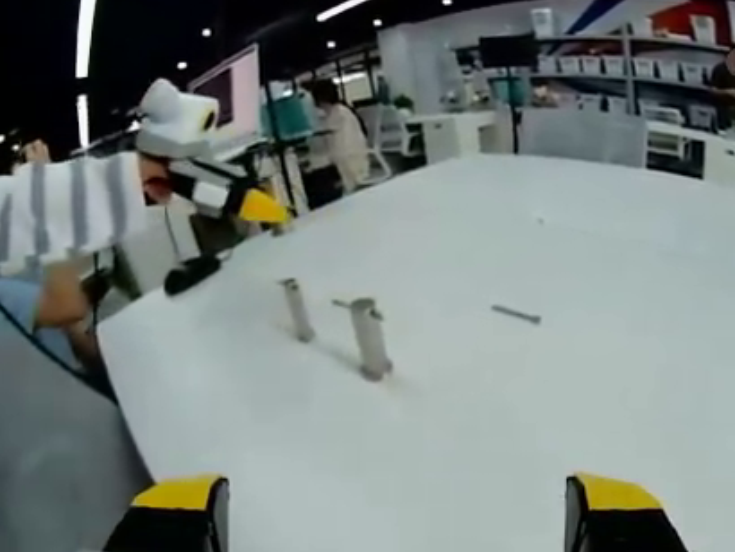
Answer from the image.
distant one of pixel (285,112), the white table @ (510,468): pixel (285,112)
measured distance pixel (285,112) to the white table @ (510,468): 2078 mm
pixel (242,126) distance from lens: 842 mm
